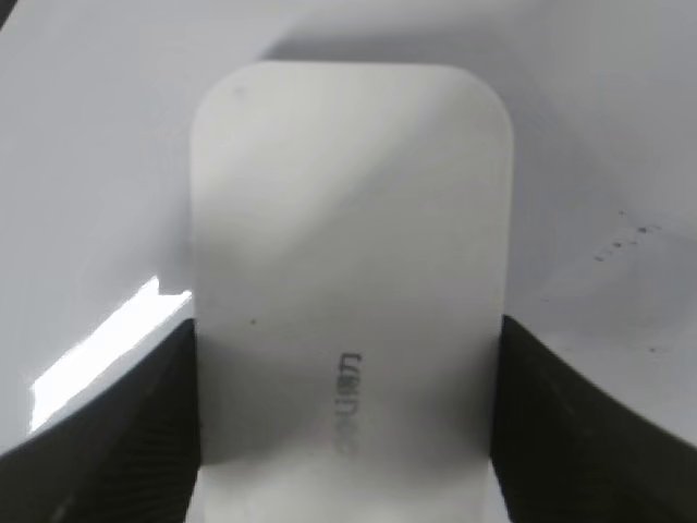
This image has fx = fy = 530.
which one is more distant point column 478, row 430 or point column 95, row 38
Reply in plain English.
Point column 95, row 38, by depth.
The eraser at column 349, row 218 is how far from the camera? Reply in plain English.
Around 10.0 cm.
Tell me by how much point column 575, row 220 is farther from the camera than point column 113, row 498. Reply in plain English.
My estimate is 7.9 cm.
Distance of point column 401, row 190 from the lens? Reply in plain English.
The camera is 9.9 cm from point column 401, row 190.
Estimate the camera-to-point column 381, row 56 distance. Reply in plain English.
About 13.5 cm.
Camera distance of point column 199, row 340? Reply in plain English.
About 10.5 cm from the camera.
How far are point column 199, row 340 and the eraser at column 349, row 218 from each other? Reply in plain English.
Approximately 3.8 cm.
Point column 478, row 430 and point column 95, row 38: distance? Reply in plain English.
About 13.0 cm apart.
